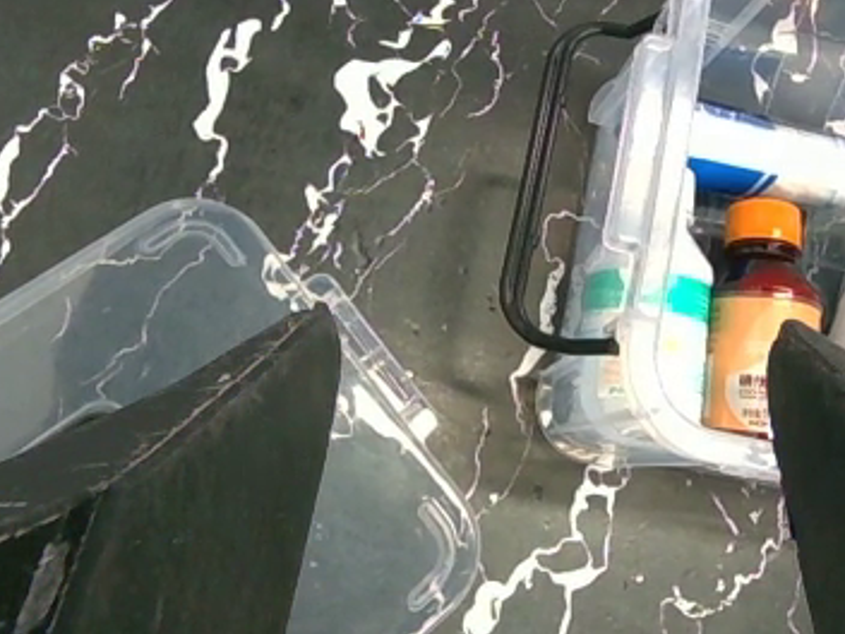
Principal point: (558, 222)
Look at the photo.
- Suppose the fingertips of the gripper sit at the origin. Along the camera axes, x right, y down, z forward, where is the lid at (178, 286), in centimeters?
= (-13.1, 0.3, 17.8)
